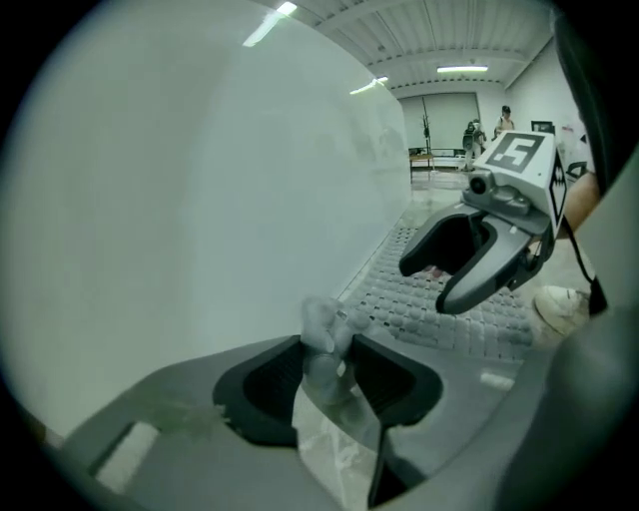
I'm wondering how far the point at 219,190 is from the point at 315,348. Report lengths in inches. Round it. 6 inches
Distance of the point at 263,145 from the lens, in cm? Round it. 15 centimeters
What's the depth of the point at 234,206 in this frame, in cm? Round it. 14 centimeters
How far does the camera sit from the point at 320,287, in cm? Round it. 28 centimeters
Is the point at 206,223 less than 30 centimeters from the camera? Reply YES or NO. YES
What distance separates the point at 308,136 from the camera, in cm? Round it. 20 centimeters
